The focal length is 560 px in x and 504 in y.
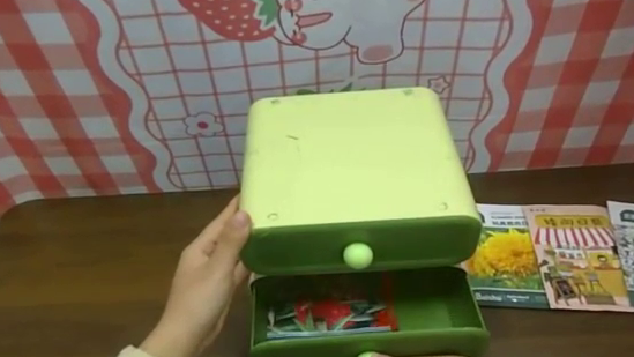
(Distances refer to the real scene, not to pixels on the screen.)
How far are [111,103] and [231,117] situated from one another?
14.3 cm

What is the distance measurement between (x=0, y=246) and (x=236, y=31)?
45.6 cm

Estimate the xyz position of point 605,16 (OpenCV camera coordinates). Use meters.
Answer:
(0.307, -0.192, 0.614)

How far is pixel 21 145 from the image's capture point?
724mm

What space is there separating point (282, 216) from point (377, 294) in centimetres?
15.7

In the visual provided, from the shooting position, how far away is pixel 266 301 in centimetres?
54.8

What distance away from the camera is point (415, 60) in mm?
651

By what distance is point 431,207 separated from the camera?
0.450 m

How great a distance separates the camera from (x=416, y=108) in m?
0.544

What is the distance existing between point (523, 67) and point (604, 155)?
0.233 meters

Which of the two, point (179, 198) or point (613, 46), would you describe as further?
point (179, 198)

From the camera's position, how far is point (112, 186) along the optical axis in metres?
0.793

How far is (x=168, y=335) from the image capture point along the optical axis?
0.418 meters

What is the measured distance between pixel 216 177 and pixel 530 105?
42.5cm

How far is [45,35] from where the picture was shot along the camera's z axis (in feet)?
1.906

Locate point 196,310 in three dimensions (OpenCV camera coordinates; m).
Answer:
(-0.093, 0.112, 0.425)

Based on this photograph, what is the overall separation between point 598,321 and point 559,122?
27.8 centimetres

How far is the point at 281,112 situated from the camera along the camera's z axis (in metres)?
0.549

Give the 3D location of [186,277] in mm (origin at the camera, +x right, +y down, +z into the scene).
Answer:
(-103, 87, 439)

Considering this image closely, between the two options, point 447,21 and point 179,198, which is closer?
point 447,21
